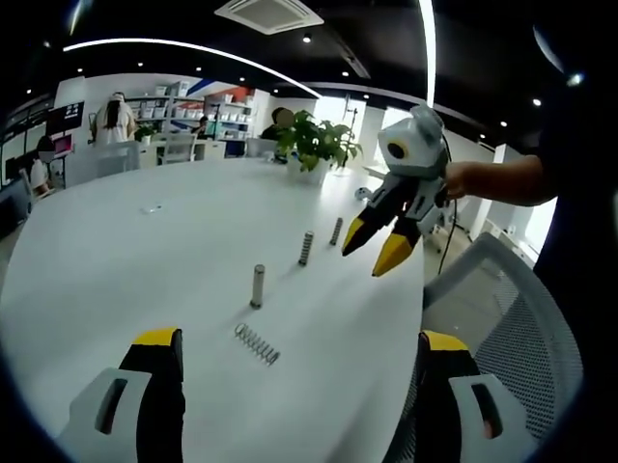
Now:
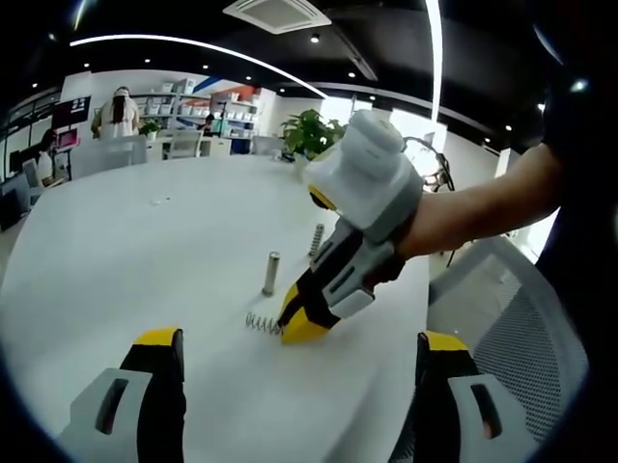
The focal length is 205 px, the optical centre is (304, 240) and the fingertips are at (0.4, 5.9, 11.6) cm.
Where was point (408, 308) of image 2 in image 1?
[403, 311]
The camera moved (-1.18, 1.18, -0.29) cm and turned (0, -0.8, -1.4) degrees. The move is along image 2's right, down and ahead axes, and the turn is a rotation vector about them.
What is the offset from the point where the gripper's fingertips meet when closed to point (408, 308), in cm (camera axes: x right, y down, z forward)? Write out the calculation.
Match in image 1: (403, 311)
Lens distortion: too large to triangulate
Depth ≈ 27.0 cm
Right of the camera ≈ 15.8 cm
Down from the camera ≈ 10.3 cm
From the fingertips = (right, down, depth) − fingertips = (15.8, 10.3, 27.0) − (0.4, 5.9, 11.6) = (15.4, 4.4, 15.4) cm
Between the fingers? no
